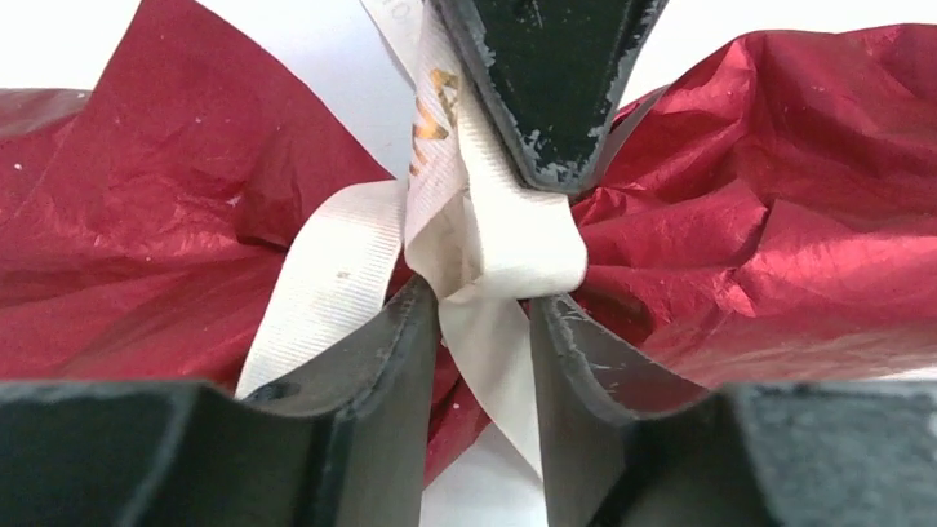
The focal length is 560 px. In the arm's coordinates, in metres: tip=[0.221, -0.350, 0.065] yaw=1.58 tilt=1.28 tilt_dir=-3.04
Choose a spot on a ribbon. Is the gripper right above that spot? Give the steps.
Ribbon: pixel (487, 233)
Spot straight below the gripper: (482, 284)
Gap right in the image ≈ 0.015 m
Gap up in the image ≈ -0.002 m
Image right, in the arm's axes = (cos(yaw), sin(yaw)) = (cos(1.58), sin(1.58)) = (-0.009, 1.000)
Image up, in the arm's axes = (-sin(yaw), cos(yaw)) = (-1.000, -0.009)
Move = gap right × image right + gap up × image up = 0.015 × (-0.009, 1.000) + (-0.002) × (-1.000, -0.009) = (0.002, 0.015) m
Target = tip + move = (0.221, -0.350) + (0.002, 0.015) = (0.223, -0.335) m
Length of the move = √(0.002² + 0.015²) = 0.015 m
Lined up (within 0.02 m)? 0.015 < 0.02, so yes
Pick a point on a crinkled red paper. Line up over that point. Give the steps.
Crinkled red paper: pixel (806, 216)
Spot straight below the gripper: (482, 284)
Gap right in the image ≈ 0.079 m
Gap up in the image ≈ 0.008 m
Image right, in the arm's axes = (cos(yaw), sin(yaw)) = (cos(1.58), sin(1.58)) = (-0.009, 1.000)
Image up, in the arm's axes = (-sin(yaw), cos(yaw)) = (-1.000, -0.009)
Move = gap right × image right + gap up × image up = 0.079 × (-0.009, 1.000) + 0.008 × (-1.000, -0.009) = (-0.009, 0.079) m
Target = tip + move = (0.221, -0.350) + (-0.009, 0.079) = (0.212, -0.271) m
Length of the move = √((-0.009)² + 0.079²) = 0.080 m
Lined up before the move (within 0.02 m)? 0.080 ≥ 0.02, so no
